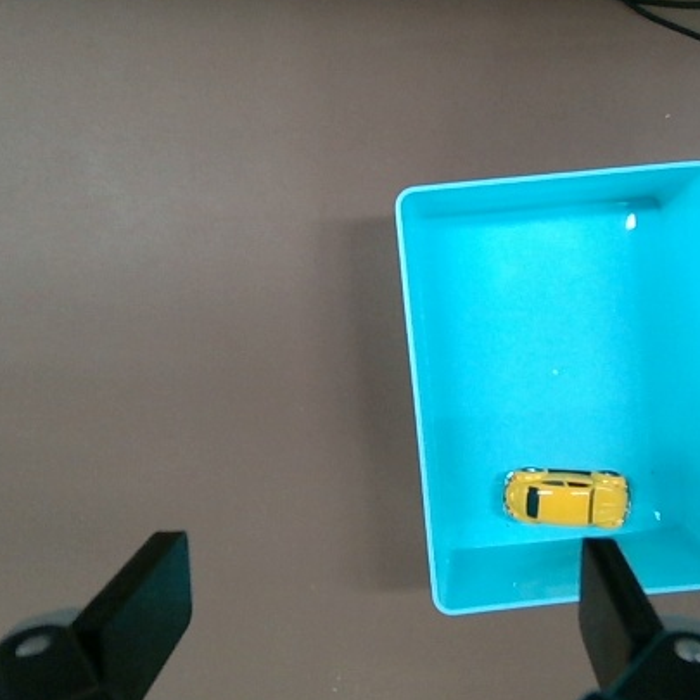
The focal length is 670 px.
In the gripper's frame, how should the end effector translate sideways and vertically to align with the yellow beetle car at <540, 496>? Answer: right: 103mm, down: 145mm
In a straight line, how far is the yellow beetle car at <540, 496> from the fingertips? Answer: 425mm
